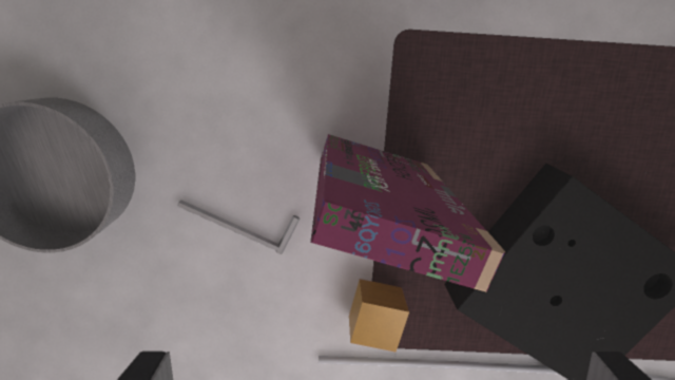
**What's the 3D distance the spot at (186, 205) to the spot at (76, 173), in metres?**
approximately 0.081 m

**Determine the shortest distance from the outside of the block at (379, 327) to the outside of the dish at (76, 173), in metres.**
approximately 0.184 m

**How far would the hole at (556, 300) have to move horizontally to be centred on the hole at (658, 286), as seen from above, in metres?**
approximately 0.072 m

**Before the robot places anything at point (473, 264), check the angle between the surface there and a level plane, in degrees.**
approximately 0 deg

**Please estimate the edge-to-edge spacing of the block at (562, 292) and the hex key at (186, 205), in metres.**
approximately 0.127 m

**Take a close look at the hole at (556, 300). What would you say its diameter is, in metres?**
approximately 0.009 m

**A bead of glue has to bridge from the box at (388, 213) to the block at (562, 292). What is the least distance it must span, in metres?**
approximately 0.066 m

